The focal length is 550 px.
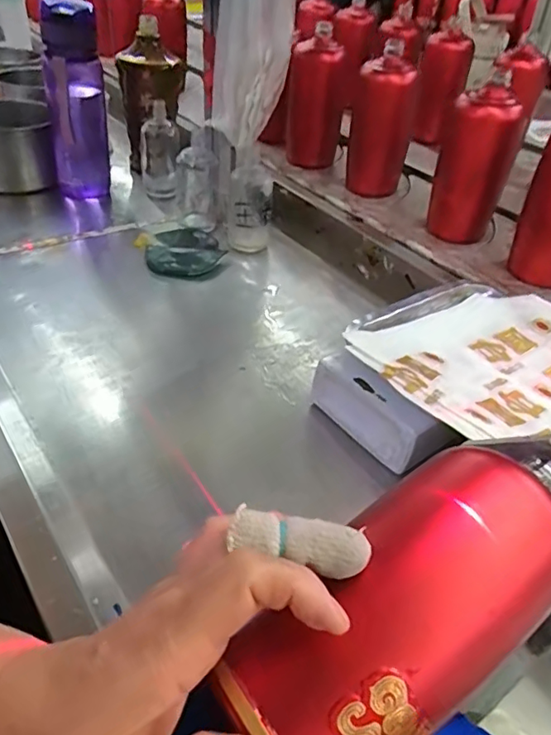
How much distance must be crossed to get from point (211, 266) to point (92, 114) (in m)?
0.264

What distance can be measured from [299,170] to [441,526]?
2.197ft

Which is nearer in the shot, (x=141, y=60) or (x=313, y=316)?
(x=313, y=316)

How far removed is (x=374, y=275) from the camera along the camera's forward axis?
67.3cm

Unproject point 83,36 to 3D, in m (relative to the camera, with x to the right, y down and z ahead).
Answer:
(-0.230, -0.397, 0.660)

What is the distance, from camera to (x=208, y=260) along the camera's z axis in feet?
2.101

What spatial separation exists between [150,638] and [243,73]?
1.784 ft

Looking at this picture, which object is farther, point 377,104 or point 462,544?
point 377,104

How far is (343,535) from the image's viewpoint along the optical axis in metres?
0.219

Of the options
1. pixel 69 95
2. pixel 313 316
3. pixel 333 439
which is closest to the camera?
pixel 333 439

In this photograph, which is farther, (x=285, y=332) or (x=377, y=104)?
(x=377, y=104)

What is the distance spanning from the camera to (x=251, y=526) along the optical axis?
0.710 feet

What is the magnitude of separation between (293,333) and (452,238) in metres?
0.277

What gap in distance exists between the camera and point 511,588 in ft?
0.781

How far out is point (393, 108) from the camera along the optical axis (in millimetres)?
713

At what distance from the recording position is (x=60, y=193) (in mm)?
764

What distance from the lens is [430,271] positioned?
626mm

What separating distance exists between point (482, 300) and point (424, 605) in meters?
0.368

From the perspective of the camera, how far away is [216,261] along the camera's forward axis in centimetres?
64.5

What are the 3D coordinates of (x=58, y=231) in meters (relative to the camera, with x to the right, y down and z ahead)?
(-0.270, -0.169, 0.682)

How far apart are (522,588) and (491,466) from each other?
2.15 inches

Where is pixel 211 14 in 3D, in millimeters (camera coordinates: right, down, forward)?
(-67, -371, 577)

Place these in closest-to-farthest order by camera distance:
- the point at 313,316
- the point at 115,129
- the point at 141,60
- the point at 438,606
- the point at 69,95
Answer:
1. the point at 438,606
2. the point at 313,316
3. the point at 69,95
4. the point at 141,60
5. the point at 115,129
